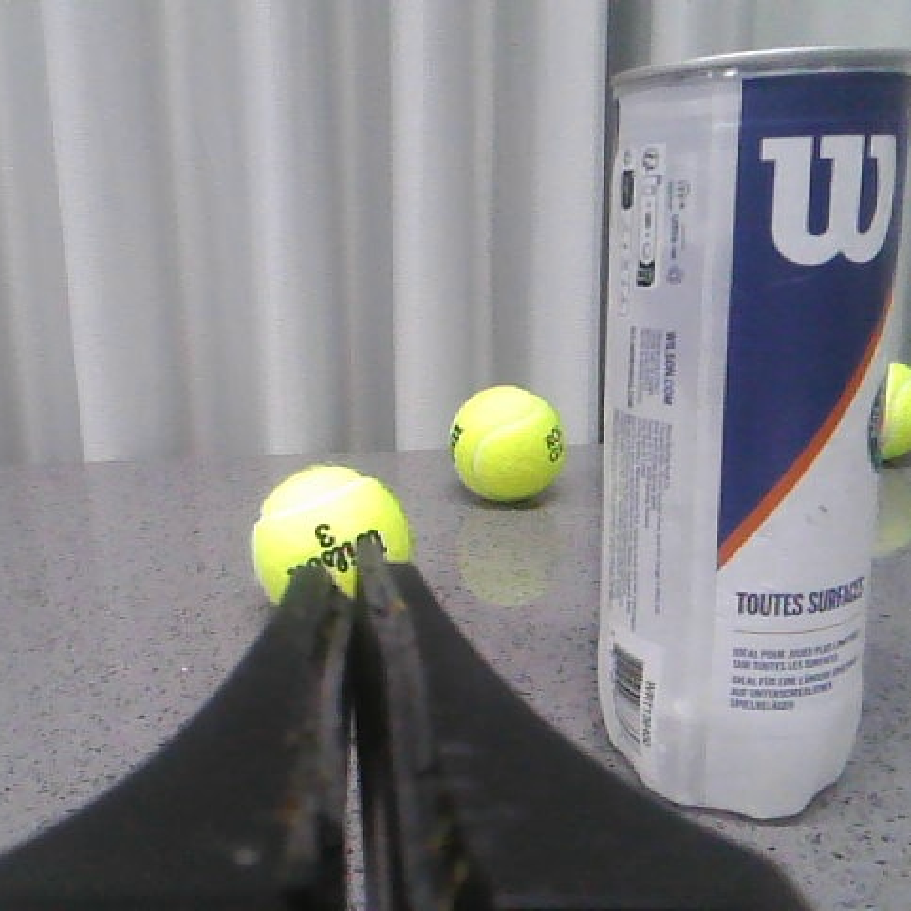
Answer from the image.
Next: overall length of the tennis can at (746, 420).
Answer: 0.207 metres
